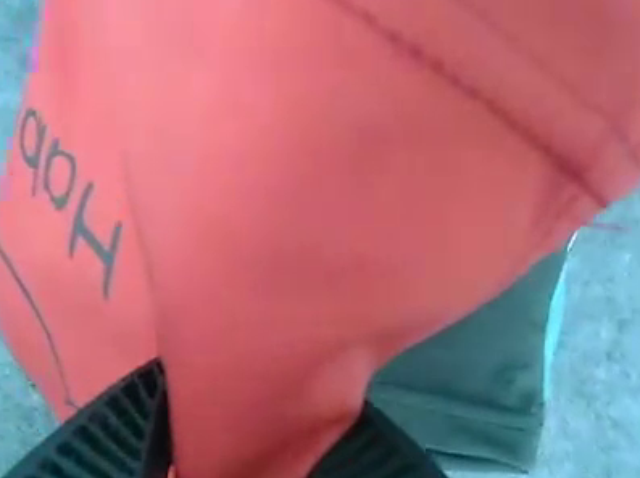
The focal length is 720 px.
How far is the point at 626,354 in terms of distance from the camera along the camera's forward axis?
30.0cm

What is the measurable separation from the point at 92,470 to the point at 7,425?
183mm

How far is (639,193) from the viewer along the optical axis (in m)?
0.290

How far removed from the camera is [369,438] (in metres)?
0.106

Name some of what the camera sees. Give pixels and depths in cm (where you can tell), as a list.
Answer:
- red shirt (320,108)
- dark shirt (473,382): 23.9 cm

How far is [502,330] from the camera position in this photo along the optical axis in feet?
0.796

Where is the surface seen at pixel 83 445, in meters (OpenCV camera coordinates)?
(-0.033, 0.029, 0.100)

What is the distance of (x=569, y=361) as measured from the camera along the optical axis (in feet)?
0.971

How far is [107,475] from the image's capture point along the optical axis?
0.095 metres

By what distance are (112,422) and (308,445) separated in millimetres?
29

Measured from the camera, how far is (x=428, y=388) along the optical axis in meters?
0.237

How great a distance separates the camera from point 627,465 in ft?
1.013

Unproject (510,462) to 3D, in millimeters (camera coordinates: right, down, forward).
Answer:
(60, 71, 232)

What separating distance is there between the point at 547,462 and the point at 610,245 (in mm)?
92
